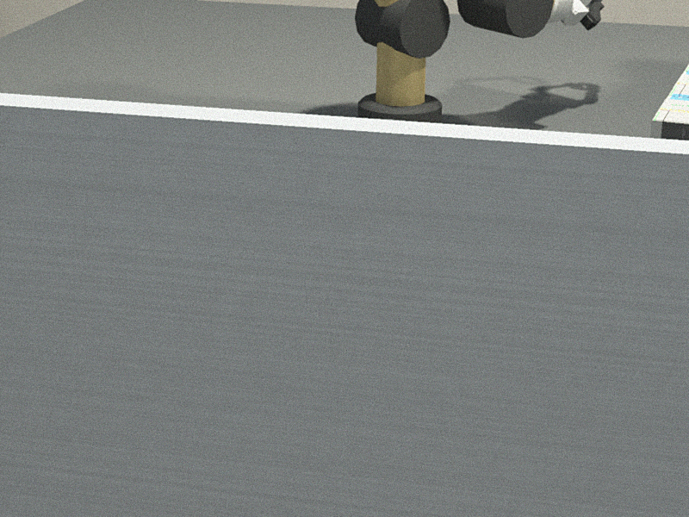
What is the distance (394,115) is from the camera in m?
1.615

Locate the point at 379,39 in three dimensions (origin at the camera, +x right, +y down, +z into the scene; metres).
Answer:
(0.038, -0.241, 1.615)

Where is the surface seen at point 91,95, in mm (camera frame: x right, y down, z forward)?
(-311, -201, 1806)

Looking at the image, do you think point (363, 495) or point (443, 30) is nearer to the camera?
point (363, 495)

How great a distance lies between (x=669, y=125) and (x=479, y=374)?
0.323 meters

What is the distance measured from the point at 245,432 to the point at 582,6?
116.1 centimetres

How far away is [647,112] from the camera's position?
1760 mm

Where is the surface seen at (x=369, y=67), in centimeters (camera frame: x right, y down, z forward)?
(3.3, -25.6, 197.0)

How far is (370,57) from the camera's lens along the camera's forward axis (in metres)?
2.030

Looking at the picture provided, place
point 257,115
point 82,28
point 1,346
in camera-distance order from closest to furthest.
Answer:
point 257,115, point 1,346, point 82,28

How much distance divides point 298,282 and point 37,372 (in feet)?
0.451

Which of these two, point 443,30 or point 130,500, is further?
point 443,30

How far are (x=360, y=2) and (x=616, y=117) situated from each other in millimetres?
343

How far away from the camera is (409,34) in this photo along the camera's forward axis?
158.6 cm

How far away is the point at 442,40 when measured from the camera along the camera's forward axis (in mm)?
1618

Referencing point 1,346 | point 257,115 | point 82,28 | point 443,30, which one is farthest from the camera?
point 82,28

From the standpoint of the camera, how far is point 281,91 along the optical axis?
1835 millimetres

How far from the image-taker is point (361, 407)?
2.134 feet

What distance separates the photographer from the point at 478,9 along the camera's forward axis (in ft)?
5.253

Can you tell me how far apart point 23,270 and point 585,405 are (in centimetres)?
25.8

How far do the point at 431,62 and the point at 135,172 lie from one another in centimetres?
140.3

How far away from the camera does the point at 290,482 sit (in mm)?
672
